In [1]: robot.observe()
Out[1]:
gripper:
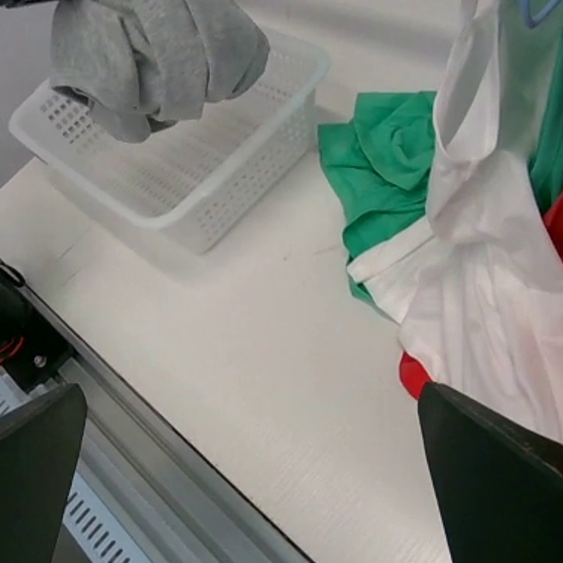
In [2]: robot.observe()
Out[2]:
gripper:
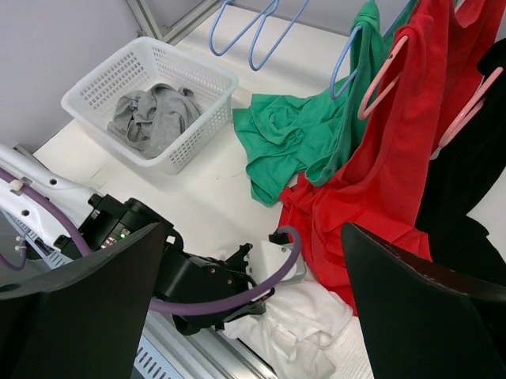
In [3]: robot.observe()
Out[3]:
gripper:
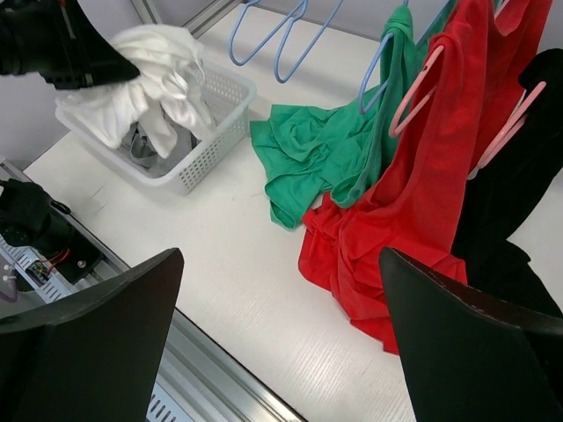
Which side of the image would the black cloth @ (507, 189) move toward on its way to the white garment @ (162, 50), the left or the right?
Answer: left
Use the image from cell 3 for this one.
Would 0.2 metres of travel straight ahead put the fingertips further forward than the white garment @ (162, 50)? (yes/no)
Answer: no
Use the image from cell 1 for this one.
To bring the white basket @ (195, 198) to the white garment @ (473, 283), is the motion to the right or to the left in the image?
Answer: right
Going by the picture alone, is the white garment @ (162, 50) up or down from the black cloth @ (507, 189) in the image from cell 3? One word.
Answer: up
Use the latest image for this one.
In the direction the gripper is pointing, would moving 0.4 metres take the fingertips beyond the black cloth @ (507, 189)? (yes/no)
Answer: yes
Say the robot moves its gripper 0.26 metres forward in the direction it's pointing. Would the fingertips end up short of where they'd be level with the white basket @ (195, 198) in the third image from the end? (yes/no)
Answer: yes
